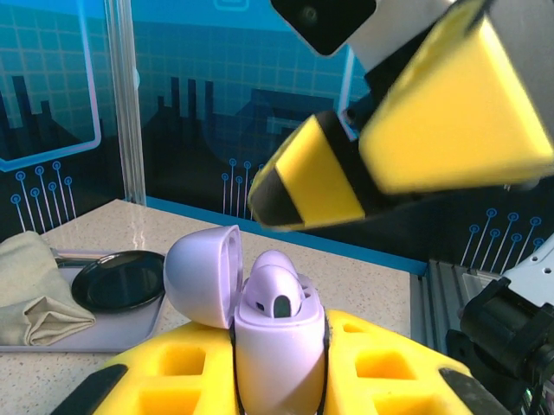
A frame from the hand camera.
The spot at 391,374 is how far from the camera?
0.065 m

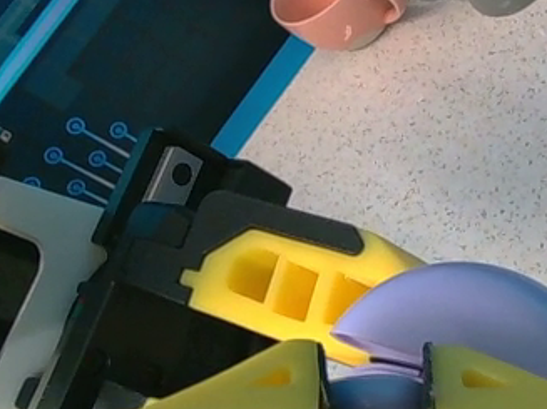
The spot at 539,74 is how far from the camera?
0.467 m

